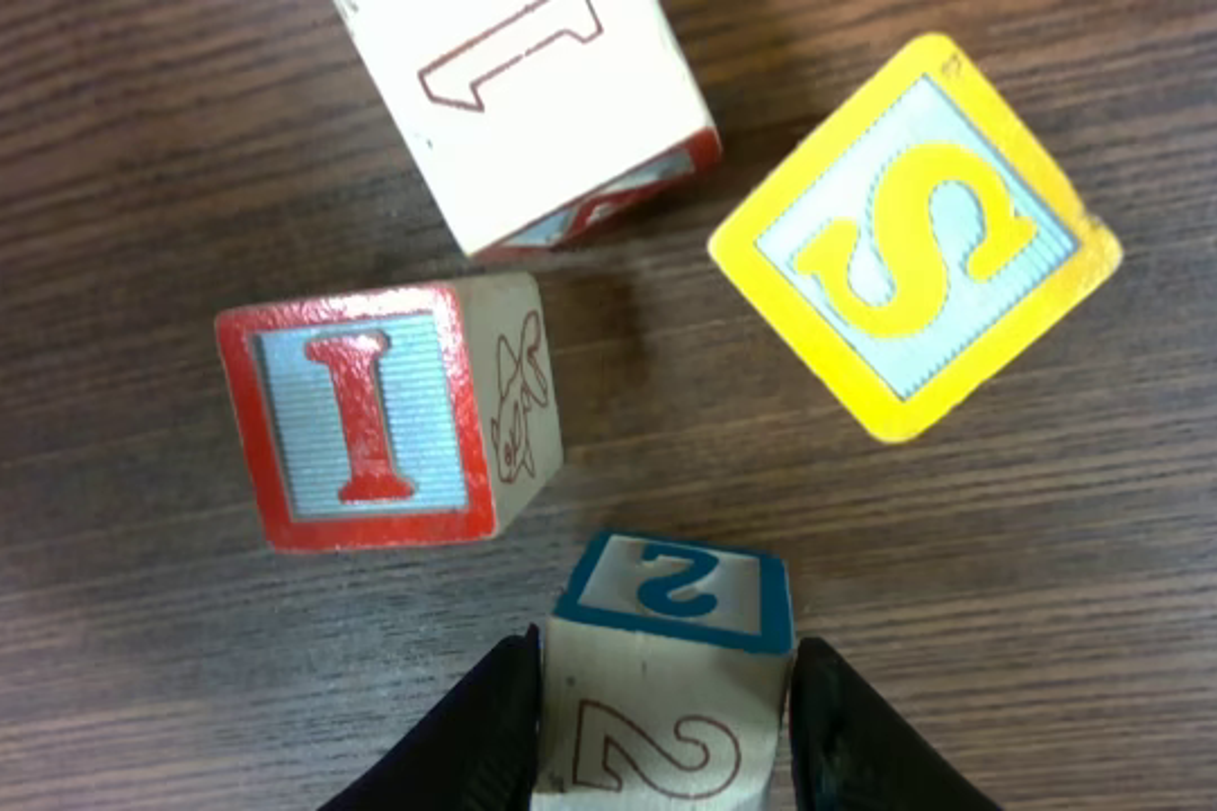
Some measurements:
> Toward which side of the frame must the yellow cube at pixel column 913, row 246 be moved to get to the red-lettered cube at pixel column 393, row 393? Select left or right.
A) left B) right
A)
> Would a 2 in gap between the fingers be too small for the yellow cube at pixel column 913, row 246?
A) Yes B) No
B)
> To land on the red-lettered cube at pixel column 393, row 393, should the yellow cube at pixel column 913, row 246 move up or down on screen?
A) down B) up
A)
